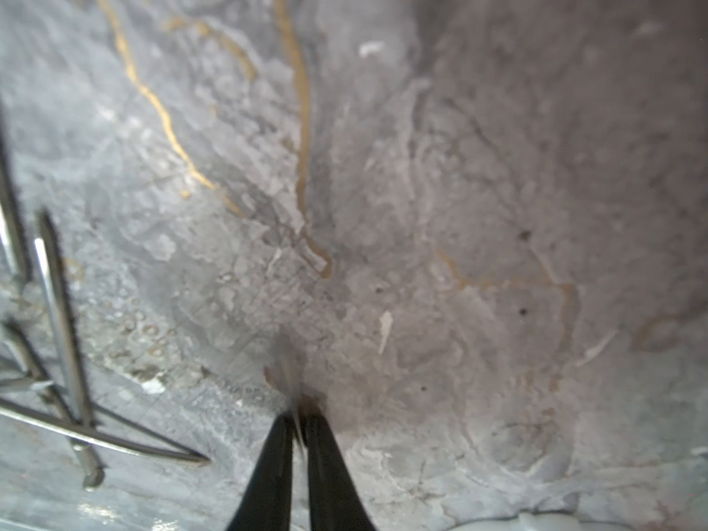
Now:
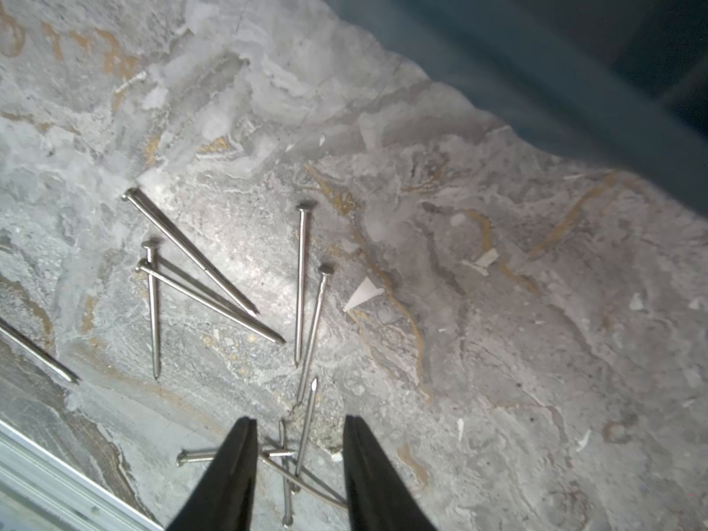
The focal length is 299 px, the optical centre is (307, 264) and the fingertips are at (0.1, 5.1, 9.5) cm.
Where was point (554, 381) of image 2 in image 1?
[601, 225]
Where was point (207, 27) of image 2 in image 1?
out of view
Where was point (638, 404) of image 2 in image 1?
out of view
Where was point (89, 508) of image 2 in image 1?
out of view
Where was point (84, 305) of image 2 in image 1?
out of view
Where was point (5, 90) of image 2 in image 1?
out of view
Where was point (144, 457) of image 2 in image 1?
out of view
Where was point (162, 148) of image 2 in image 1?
out of view
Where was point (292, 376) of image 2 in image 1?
out of view
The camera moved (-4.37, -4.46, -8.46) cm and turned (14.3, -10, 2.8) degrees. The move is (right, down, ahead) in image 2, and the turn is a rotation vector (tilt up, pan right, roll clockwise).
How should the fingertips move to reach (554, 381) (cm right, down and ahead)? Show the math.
Match in image 1: (601, 225)
Lens distortion: small
Corrected for the turn = (601, 225) rotated by (-14.3, 10, -2.8) degrees = (721, 281)
Shift in x = 721 − 554 = 167 px
Pixels from centre = 721 − 307 = 414 px
Depth = (focal length × move right − pixels from centre × move ahead) ÷ shift = (299 × (-4.37) − 414 × (-8.46)) ÷ 167 = (-1306.63 − (-3502.44)) ÷ 167 = 2195.81 ÷ 167 = 13.1 cm
Right of the camera ≈ 10.9 cm
Down from the camera ≈ 4.8 cm
Offset = (right, down, depth) − fingertips = (10.9, 4.8, 13.1) − (0.1, 5.1, 9.5) = (10.8, -0.3, 3.6) cm
Is that point where the fingertips would close? no
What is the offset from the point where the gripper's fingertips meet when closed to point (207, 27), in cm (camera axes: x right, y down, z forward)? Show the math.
Match in image 1: out of view, so can't triangulate
Depth ≈ 10.4 cm
Right of the camera ≈ -3.5 cm
Down from the camera ≈ -7.7 cm
Offset = (right, down, depth) − fingertips = (-3.5, -7.7, 10.4) − (0.1, 5.1, 9.5) = (-3.6, -12.8, 0.9) cm
Is that point where the fingertips would close? no
